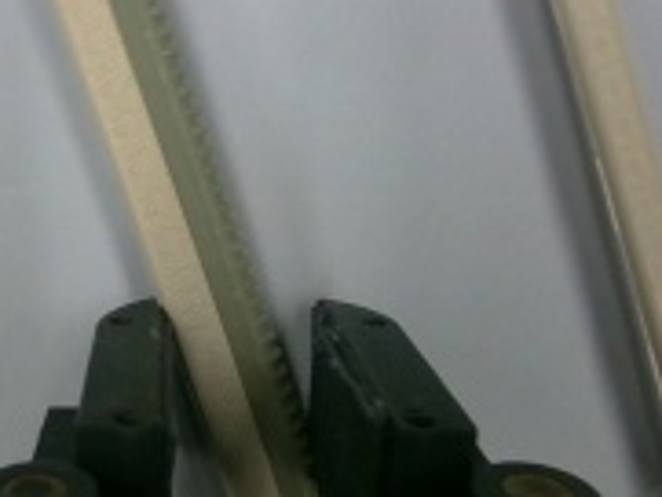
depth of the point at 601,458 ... 10.7 cm
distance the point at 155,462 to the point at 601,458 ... 6.3 cm
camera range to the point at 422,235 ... 11.5 cm
